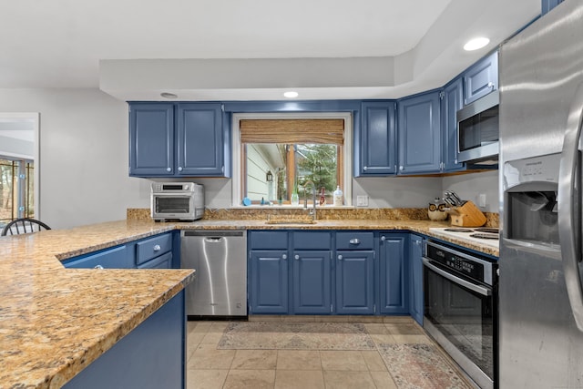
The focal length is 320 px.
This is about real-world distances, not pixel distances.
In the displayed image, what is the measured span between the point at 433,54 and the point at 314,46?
93cm

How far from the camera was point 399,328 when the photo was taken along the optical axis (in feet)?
9.04

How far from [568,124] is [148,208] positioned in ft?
11.8

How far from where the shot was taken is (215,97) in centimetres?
309

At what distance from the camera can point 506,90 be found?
1.20 metres

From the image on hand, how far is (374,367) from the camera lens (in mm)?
2146

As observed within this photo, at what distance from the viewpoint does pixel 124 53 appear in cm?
277

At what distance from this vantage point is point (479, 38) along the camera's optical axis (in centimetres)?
201

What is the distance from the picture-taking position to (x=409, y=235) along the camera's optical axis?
2822 millimetres

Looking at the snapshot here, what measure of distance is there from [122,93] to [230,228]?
1612mm

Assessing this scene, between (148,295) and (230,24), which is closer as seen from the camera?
(148,295)

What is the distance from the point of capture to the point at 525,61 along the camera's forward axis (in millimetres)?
1111

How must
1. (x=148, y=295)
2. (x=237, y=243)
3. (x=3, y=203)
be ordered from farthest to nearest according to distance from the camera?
1. (x=3, y=203)
2. (x=237, y=243)
3. (x=148, y=295)

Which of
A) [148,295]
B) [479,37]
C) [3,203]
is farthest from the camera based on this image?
[3,203]

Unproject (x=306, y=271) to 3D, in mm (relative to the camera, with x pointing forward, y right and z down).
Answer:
(2857, 135, 693)

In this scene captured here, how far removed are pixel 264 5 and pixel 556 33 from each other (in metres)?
1.70

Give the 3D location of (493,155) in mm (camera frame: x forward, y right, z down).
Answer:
(2021, 1278, -248)

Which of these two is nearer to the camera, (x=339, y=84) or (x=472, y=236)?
(x=472, y=236)

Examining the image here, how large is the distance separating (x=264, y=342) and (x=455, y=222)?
6.11 feet

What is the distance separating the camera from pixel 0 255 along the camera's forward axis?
4.69 feet

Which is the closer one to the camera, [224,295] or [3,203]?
[224,295]

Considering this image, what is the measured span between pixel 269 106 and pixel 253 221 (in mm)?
1176

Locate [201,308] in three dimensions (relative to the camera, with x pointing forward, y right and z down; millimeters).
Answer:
(2881, -810, 1028)
